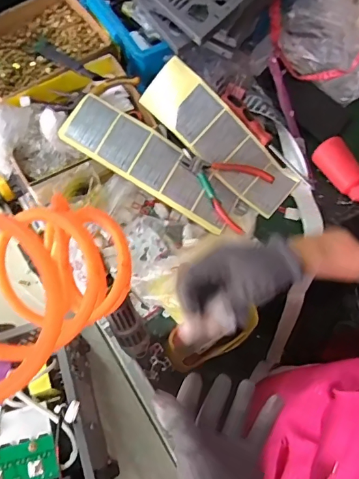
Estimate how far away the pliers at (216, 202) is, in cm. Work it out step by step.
Edges: (184, 153), (242, 234)
True size across the view ≈ 15.5 cm
Size in the image = √((242 - 184)² + (234 - 153)²) = 100 px
Focal length ≈ 430 px
Depth = focal length × true size / size in the image = 430 × 15.5 / 100 = 66.7 cm
